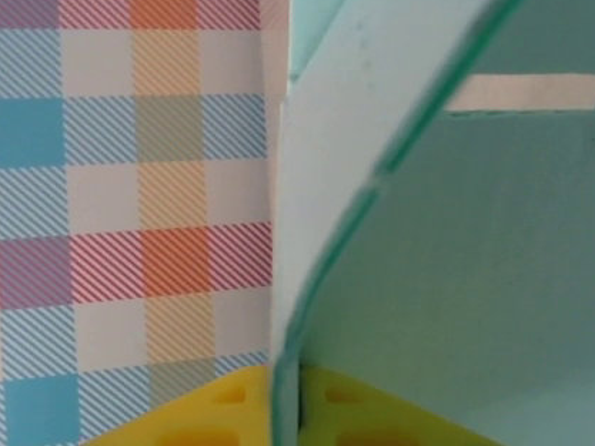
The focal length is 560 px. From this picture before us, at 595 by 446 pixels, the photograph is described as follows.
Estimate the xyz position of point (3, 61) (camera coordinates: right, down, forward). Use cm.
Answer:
(-36.6, -20.0, 66.8)

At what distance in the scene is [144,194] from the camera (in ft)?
2.36

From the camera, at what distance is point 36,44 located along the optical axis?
677 millimetres

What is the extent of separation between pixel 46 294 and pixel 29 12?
0.35m

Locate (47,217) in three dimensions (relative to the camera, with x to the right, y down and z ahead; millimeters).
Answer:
(-313, -7, 691)

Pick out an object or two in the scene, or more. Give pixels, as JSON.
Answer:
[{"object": "card", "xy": [530, 94]}]

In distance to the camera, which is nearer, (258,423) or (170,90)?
(258,423)

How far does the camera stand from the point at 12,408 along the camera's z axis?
27.13 inches

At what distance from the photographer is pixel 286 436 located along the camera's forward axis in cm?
6.9

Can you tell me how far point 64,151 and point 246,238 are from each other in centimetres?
25.8

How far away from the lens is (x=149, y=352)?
2.393ft

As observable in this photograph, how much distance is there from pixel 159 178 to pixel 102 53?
0.581 ft

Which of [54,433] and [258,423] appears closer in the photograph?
[258,423]

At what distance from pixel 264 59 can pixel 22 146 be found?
0.32 meters

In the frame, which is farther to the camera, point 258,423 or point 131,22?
point 131,22

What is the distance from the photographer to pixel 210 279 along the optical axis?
2.444 ft

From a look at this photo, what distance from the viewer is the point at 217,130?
0.74 m

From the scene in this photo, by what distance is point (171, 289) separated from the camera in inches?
28.85
